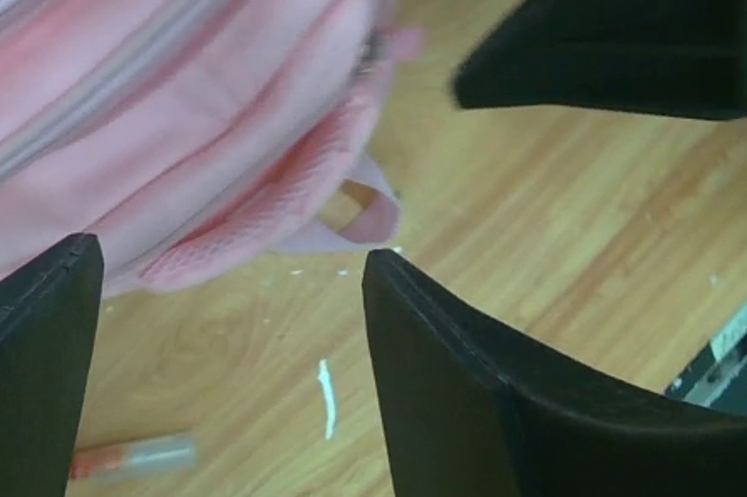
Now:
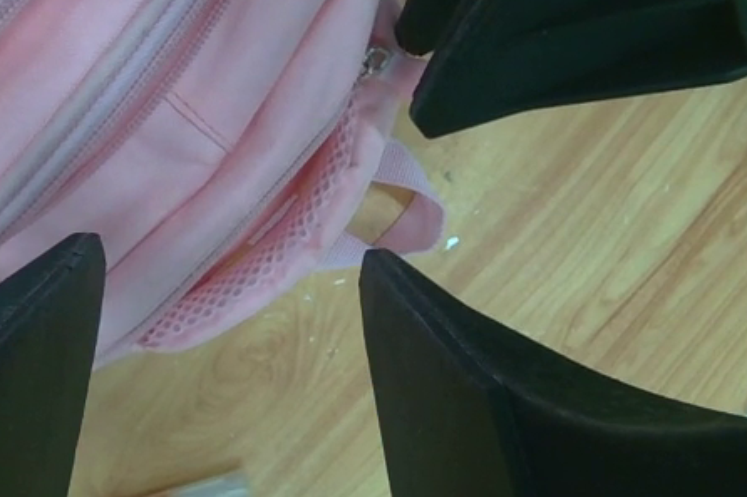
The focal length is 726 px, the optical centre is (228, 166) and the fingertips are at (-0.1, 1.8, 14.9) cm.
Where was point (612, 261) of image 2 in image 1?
[527, 285]
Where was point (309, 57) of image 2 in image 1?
[316, 44]
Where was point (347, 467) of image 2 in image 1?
[284, 441]
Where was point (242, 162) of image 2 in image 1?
[254, 120]
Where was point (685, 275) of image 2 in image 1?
[586, 304]
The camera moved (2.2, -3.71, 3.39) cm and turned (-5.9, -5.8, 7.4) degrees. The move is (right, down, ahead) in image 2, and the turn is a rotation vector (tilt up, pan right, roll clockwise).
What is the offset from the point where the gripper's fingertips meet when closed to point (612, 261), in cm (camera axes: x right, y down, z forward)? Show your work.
In image 1: (527, 285)
Lens distortion: small
Without the rotation = (527, 285) rotated by (5.9, 5.8, -7.4) degrees = (622, 168)
Shift in y = 168 - 261 = -93 px
Pixels from centre = 168 - 166 = 2 px
Depth = (focal length * move down - pixels from centre * move ahead) / shift = (726 * (-3.71) - 2 * 3.39) / (-93) = (-2693.46 - 6.78) / (-93) = -2700.24 / (-93) = 29.0 cm
Right of the camera: about 15.5 cm
Down from the camera: about 3.9 cm
Offset = (right, down, depth) - fingertips = (15.5, 3.9, 29.0) - (-0.1, 1.8, 14.9) = (15.6, 2.1, 14.1) cm
Between the fingers? no
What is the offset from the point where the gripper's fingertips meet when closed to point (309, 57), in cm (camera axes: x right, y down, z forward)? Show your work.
In image 1: (316, 44)
Lens distortion: small
Without the rotation = (316, 44) rotated by (5.9, 5.8, -7.4) degrees = (372, -53)
Shift in y = -53 - 57 = -110 px
Pixels from centre = -53 - 166 = -219 px
Depth = (focal length * move down - pixels from centre * move ahead) / shift = (726 * (-3.71) - (-219) * 3.39) / (-110) = (-2693.46 - (-742.41)) / (-110) = -1951.05 / (-110) = 17.7 cm
Right of the camera = (x - centre x) * depth / focal length = (309 - 228) * 17.7 / 726 = 2.0 cm
Down from the camera = (y - centre y) * depth / focal length = (57 - 166) * 17.7 / 726 = -2.7 cm
Offset = (right, down, depth) - fingertips = (2.0, -2.7, 17.7) - (-0.1, 1.8, 14.9) = (2.1, -4.5, 2.8) cm
Between the fingers? no
